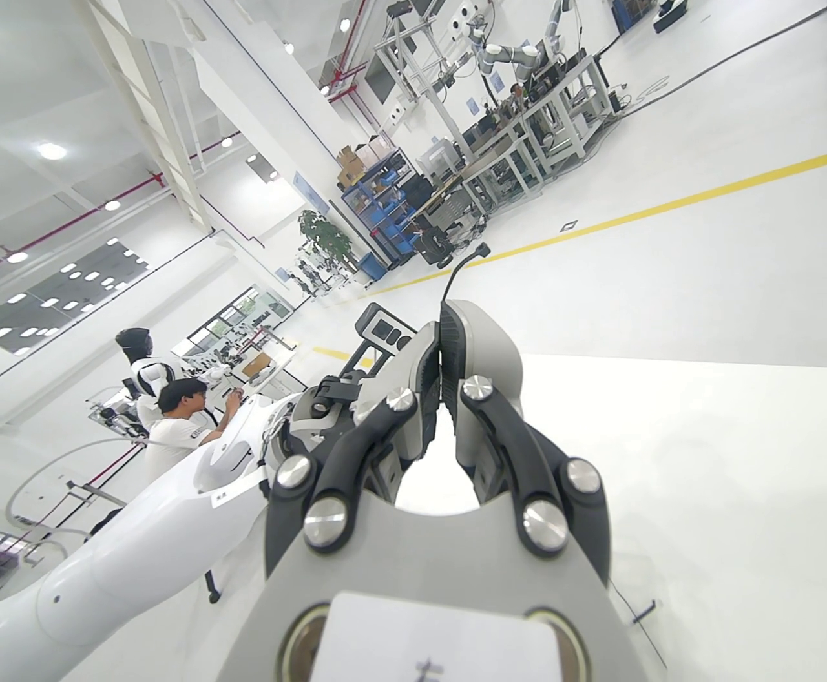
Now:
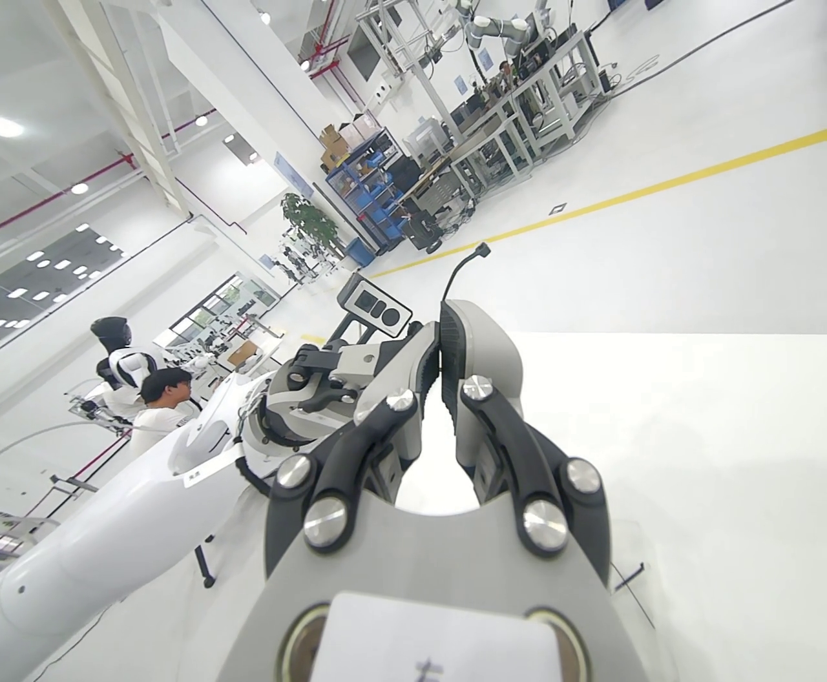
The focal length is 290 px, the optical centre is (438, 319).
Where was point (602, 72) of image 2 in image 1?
[612, 93]
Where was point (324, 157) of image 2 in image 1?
[341, 176]
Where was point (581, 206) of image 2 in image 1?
[592, 224]
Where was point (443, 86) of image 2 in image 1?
[456, 108]
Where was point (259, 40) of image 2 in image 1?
[283, 68]
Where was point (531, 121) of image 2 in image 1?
[541, 141]
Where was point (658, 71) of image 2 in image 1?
[667, 92]
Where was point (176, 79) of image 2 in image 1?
[205, 104]
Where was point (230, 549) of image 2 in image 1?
[237, 563]
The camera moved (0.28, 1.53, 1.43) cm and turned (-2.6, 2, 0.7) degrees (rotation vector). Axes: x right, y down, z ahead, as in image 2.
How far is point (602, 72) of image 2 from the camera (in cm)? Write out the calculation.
In image 1: (612, 93)
Lens distortion: small
Without the rotation = (612, 93) rotated by (2.6, -2, -0.7) degrees = (602, 74)
Disparity in y = 74 - 72 = 2 px, too small to triangulate
Depth ≈ 352.0 cm
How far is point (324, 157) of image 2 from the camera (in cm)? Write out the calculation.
In image 1: (341, 176)
Lens distortion: small
Without the rotation = (341, 176) rotated by (2.6, -2, -0.7) degrees = (325, 159)
Disparity in y = 159 - 157 = 2 px, too small to triangulate
Depth ≈ 469.2 cm
